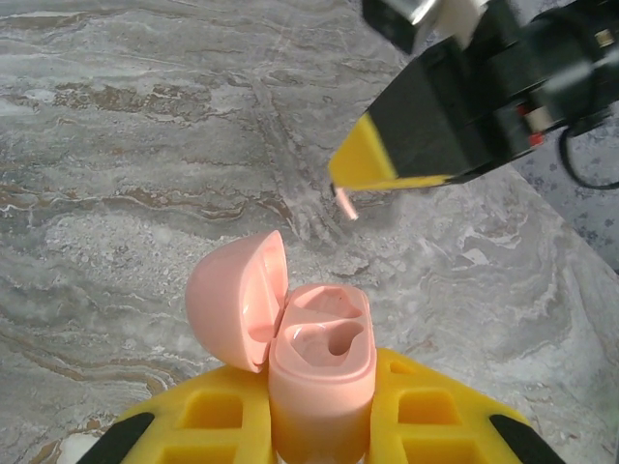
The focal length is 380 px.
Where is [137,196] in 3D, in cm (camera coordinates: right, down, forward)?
(-11.6, -2.4, 25.9)

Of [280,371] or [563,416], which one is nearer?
[280,371]

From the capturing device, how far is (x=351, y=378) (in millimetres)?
63

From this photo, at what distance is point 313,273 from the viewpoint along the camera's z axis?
292 millimetres

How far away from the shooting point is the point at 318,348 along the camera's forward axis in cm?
7.3

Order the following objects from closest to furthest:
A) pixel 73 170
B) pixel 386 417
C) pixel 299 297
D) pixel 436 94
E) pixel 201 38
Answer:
pixel 386 417 < pixel 299 297 < pixel 436 94 < pixel 73 170 < pixel 201 38

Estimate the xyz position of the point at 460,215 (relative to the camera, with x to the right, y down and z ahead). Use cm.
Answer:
(17.2, -1.9, 42.3)

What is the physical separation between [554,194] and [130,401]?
64.8 centimetres

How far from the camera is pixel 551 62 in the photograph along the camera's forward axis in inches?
6.48

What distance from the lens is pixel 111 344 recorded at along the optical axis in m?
0.206

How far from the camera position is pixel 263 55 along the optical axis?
414mm

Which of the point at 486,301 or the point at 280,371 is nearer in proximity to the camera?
the point at 280,371

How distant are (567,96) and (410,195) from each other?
0.762ft

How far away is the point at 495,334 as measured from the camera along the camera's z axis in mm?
346

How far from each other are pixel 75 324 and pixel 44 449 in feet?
0.193

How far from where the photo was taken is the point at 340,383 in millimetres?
62

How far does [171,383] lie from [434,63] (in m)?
0.210
